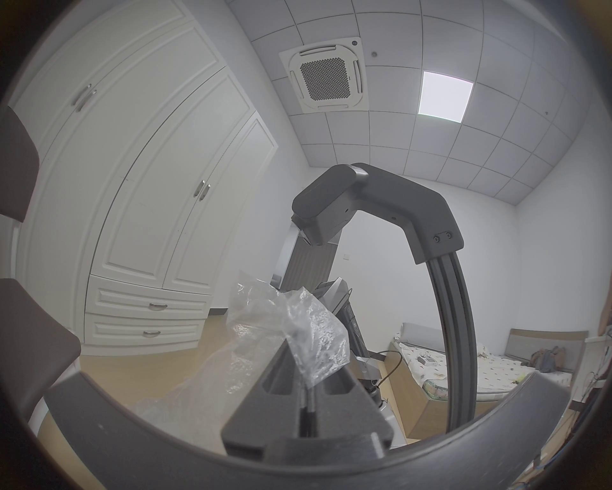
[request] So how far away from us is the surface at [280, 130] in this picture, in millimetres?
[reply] 2054 millimetres
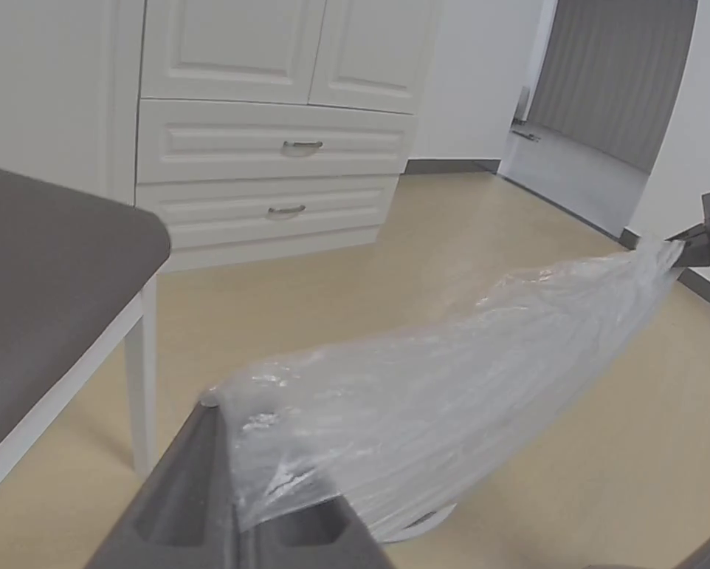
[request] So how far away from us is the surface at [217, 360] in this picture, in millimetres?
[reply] 735 millimetres
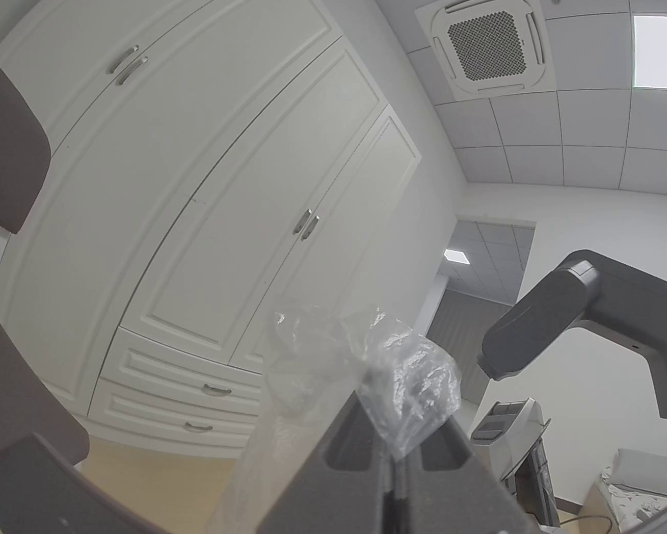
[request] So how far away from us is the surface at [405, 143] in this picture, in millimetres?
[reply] 1260 millimetres
